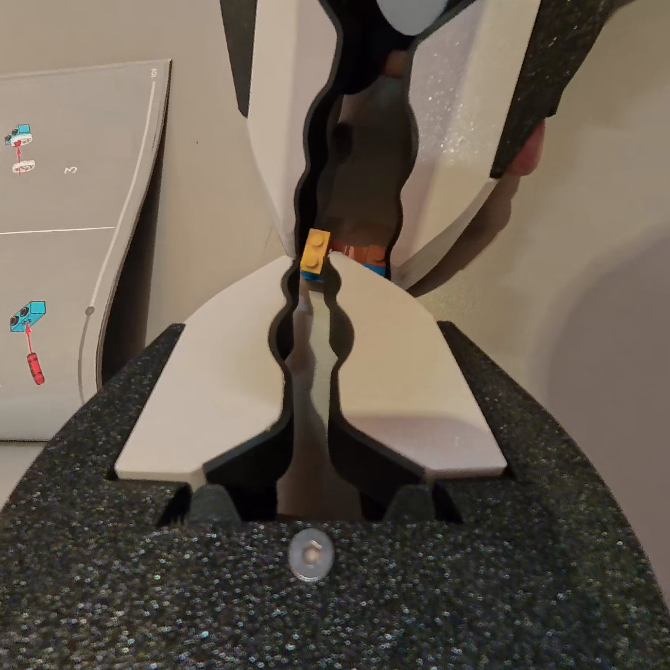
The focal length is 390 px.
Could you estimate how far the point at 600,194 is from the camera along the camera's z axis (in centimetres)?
15.5

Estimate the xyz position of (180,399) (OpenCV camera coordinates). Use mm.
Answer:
(-30, 12, 77)

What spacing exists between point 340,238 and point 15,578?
0.137 m

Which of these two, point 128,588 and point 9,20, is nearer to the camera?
point 128,588

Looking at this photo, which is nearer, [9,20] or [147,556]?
[147,556]

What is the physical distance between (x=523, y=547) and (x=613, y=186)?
0.511 ft

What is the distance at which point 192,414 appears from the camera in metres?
0.074

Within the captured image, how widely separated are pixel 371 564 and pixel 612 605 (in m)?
0.030

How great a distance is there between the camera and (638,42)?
0.159 meters

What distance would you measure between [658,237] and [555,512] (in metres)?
0.142

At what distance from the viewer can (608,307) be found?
15.2 cm

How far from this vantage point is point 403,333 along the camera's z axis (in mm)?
93

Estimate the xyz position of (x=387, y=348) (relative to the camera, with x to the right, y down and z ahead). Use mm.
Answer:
(11, 2, 89)

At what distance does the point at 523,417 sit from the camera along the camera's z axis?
77 millimetres

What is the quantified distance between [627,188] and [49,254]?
23.0 centimetres

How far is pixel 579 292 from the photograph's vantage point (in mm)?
153

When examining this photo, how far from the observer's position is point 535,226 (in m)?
0.156

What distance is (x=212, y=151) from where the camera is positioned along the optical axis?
0.168 metres

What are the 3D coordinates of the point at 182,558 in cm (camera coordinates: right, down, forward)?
(-1.9, 2.8, 5.2)
